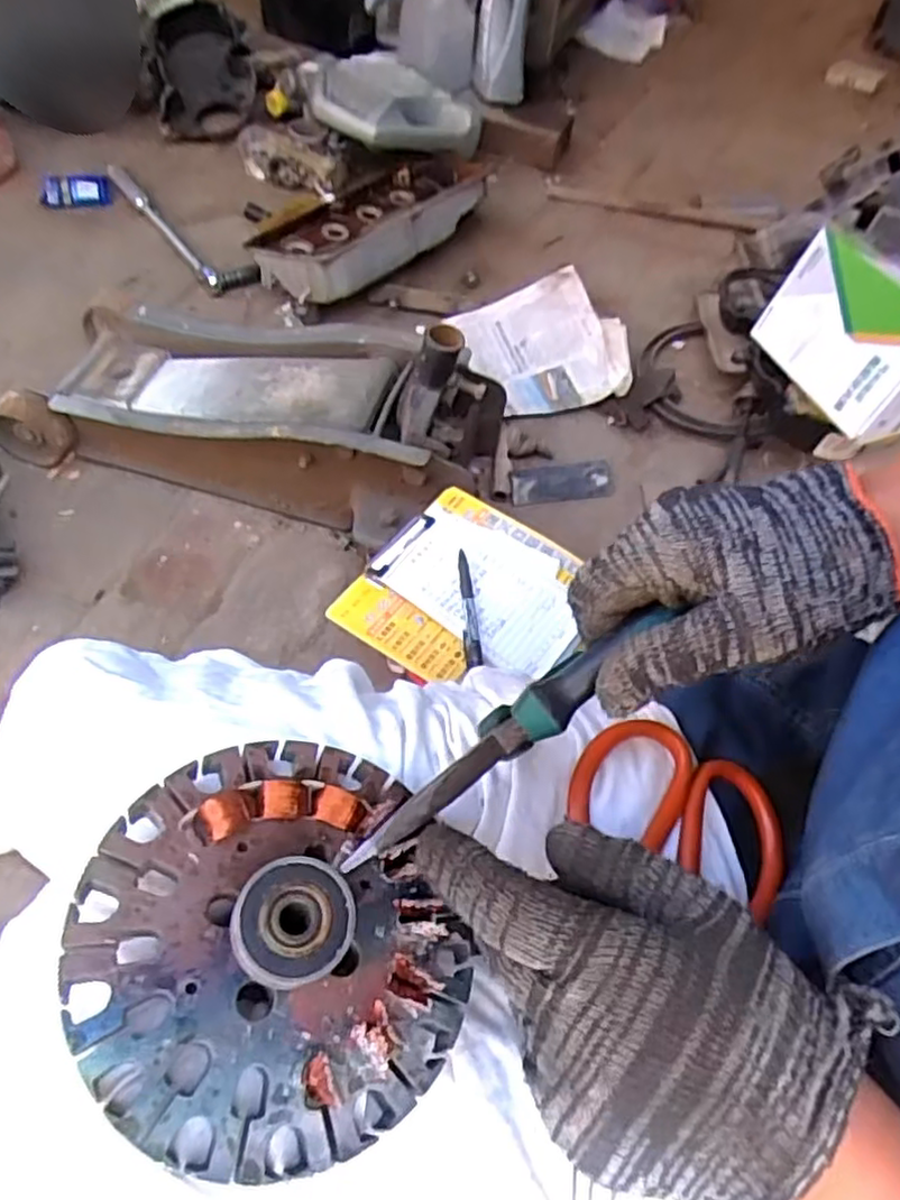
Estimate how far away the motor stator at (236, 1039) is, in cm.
26.6
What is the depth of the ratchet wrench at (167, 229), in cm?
118.2
